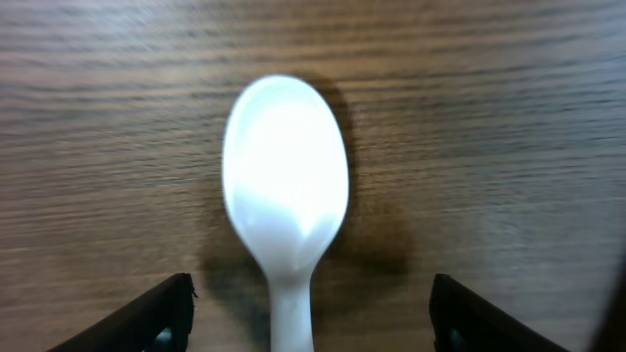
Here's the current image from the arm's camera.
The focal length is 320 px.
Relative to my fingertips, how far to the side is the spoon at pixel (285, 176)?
About 0.006m left, I think.

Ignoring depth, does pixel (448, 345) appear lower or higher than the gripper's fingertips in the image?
In the image, pixel (448, 345) appears lower than the gripper's fingertips.

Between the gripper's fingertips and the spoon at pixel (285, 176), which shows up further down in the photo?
The gripper's fingertips are further down in the photo.

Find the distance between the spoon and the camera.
That's 0.082m.

